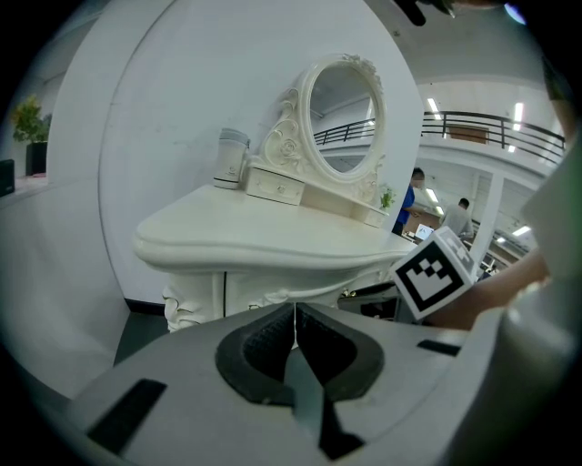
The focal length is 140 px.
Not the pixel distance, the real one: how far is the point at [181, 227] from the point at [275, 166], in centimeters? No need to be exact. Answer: About 44 cm, straight-line.
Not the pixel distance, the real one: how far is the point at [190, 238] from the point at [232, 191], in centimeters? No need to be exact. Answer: About 32 cm, straight-line.
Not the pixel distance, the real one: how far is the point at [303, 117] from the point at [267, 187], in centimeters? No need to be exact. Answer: About 32 cm, straight-line.
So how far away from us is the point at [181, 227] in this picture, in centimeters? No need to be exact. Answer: It's roughly 10 cm from the lens.
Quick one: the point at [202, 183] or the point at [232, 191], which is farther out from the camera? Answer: The point at [202, 183], it's more distant.
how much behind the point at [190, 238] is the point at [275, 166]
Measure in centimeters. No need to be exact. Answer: It's 37 cm deeper.
